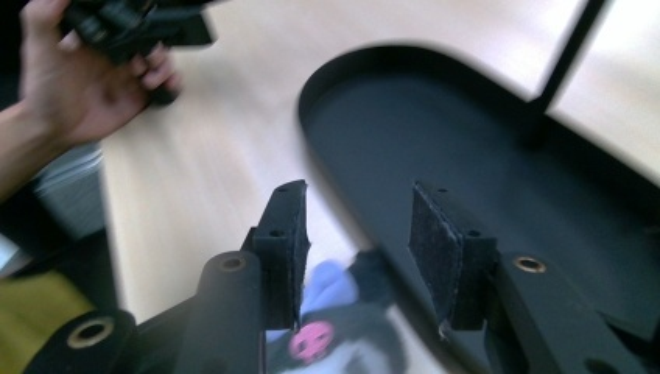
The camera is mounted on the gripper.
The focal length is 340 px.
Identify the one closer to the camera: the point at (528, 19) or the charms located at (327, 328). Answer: It looks like the charms located at (327, 328) is nearer.
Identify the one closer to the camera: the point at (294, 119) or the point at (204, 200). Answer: It looks like the point at (204, 200) is nearer.
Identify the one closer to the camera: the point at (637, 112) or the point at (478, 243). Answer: It looks like the point at (478, 243) is nearer.
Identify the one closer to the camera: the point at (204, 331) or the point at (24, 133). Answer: It looks like the point at (204, 331) is nearer.
